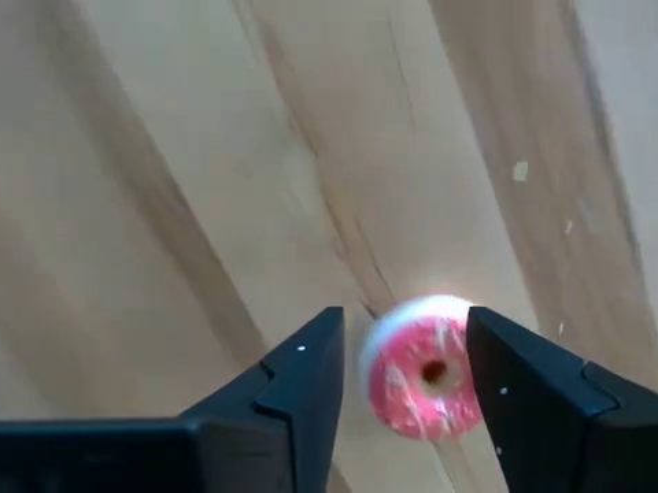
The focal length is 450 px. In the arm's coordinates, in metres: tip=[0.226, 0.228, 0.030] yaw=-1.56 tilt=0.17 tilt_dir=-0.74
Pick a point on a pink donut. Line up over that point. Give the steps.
Pink donut: pixel (425, 370)
Going straight down, the gripper lands at: (390, 279)
Gap right in the picture ≈ 0.009 m
Gap up in the picture ≈ -0.026 m
Picture right, in the arm's axes = (cos(yaw), sin(yaw)) = (cos(-1.56), sin(-1.56)) = (0.011, -1.000)
Picture up, in the arm's axes = (-sin(yaw), cos(yaw)) = (1.000, 0.011)
Move = gap right * picture right + gap up * picture up = 0.009 * (0.011, -1.000) + (-0.026) * (1.000, 0.011) = (-0.026, -0.009) m
New position = tip + move = (0.226, 0.228) + (-0.026, -0.009) = (0.200, 0.219) m
Length of the move = sqrt((-0.026)^2 + (-0.009)^2) = 0.028 m
Already lined up (within 0.02 m)? 0.028 >= 0.02, so no
